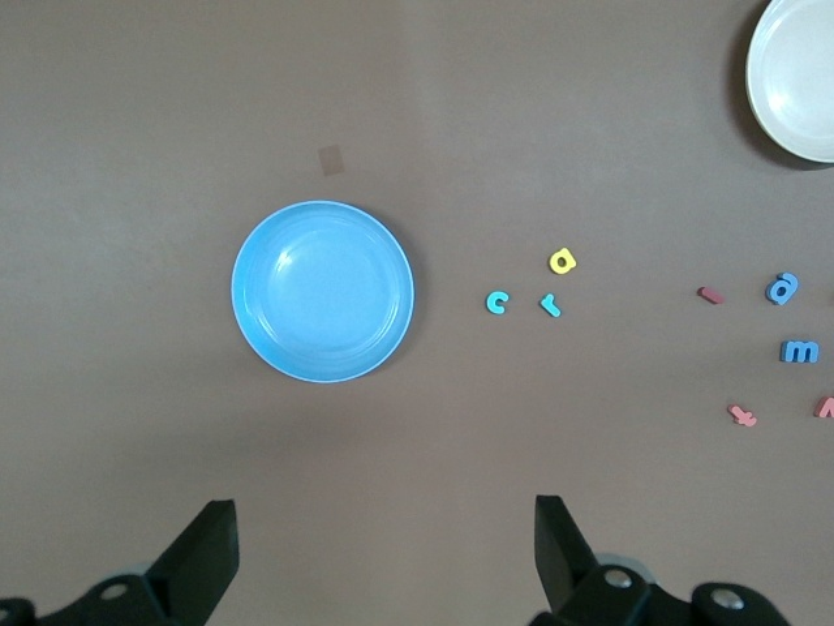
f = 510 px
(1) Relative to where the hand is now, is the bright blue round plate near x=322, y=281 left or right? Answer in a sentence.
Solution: To bring the tool in line with the bright blue round plate, nudge it left.
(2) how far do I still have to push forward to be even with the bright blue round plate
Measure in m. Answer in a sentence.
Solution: The bright blue round plate lies ahead of the gripper tips, along the gripper axis, by 0.406 metres.
